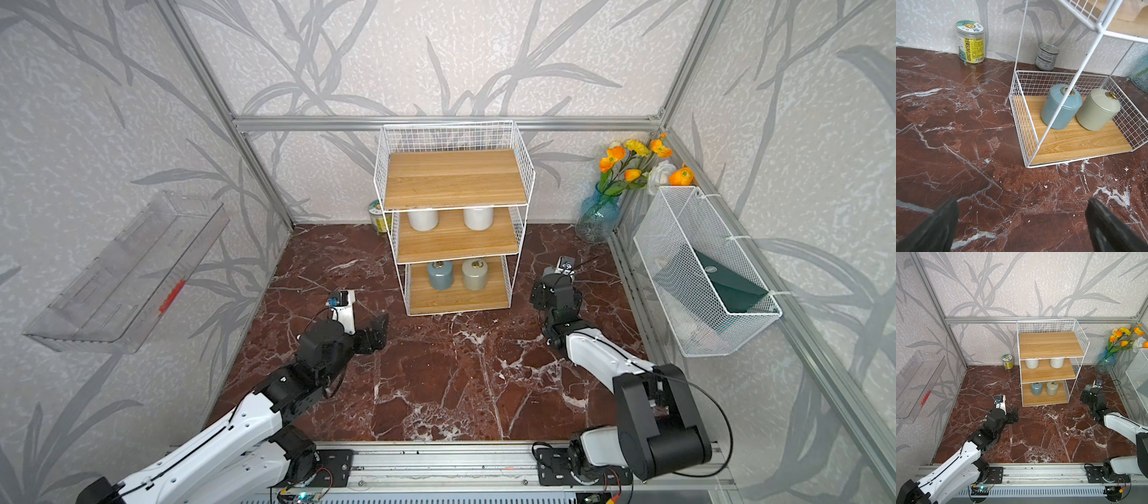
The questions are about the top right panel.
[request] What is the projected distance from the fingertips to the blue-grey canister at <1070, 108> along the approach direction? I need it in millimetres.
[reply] approx. 215 millimetres
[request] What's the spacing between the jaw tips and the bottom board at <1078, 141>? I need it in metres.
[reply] approx. 0.286 metres
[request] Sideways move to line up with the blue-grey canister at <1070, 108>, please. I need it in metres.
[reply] 0.100 metres to the right
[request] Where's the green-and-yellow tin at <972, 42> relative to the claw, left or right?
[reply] left
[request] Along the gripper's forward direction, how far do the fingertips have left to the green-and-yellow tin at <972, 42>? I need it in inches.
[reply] approx. 15.8 inches
